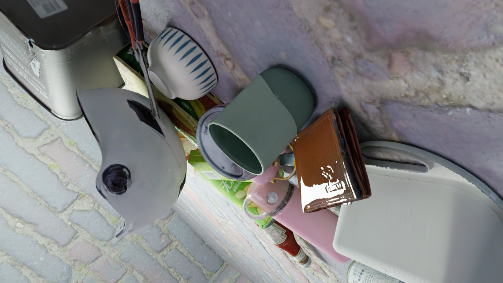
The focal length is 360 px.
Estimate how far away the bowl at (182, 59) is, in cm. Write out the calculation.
Edge pixels: (152, 39), (206, 94)
Physical span parallel to the image plane ≈ 11.8 cm
Span in pixels = sqrt((206 - 152)^2 + (94 - 39)^2) = 77 px
Distance from the camera = focal length * physical span / span in pixels = 360 * 11.8 / 77 = 55.2 cm
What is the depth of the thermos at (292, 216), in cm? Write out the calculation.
Edge pixels: (244, 207), (348, 259)
Physical span parallel to the image plane ≈ 19.4 cm
Span in pixels = sqrt((348 - 244)^2 + (259 - 207)^2) = 116 px
Distance from the camera = focal length * physical span / span in pixels = 360 * 19.4 / 116 = 60.2 cm
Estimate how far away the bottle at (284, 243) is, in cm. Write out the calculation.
Edge pixels: (268, 223), (310, 265)
Physical span parallel to the image plane ≈ 14.8 cm
Span in pixels = sqrt((310 - 268)^2 + (265 - 223)^2) = 59 px
Distance from the camera = focal length * physical span / span in pixels = 360 * 14.8 / 59 = 90.3 cm
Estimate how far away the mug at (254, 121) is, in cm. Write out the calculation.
Edge pixels: (227, 157), (303, 81)
Physical span parallel to the image plane ≈ 12.8 cm
Span in pixels = sqrt((303 - 227)^2 + (157 - 81)^2) = 107 px
Distance from the camera = focal length * physical span / span in pixels = 360 * 12.8 / 107 = 43.1 cm
